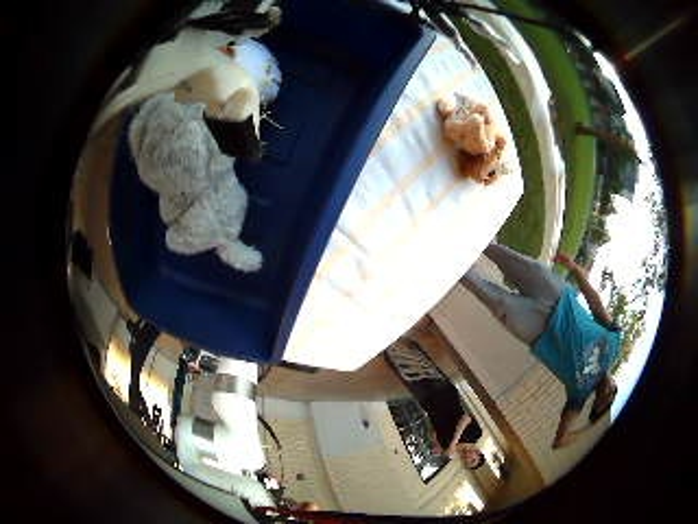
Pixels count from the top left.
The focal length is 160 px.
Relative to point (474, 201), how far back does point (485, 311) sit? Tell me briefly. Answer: Just about 98.8 centimetres.
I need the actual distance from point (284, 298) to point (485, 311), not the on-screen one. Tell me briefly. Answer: I get 179.5 centimetres.
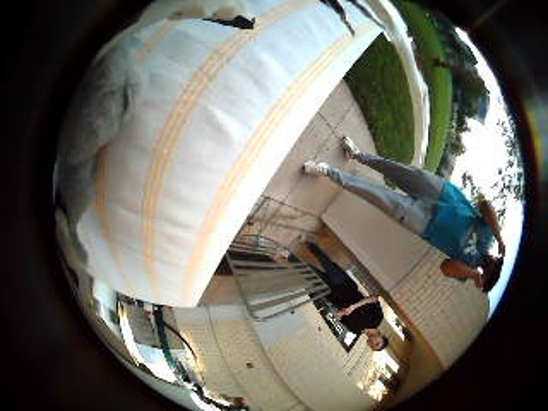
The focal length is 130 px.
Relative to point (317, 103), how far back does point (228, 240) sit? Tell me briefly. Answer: Just about 3.5 centimetres.
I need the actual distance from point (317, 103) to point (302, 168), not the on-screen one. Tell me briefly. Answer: I get 97.8 centimetres.
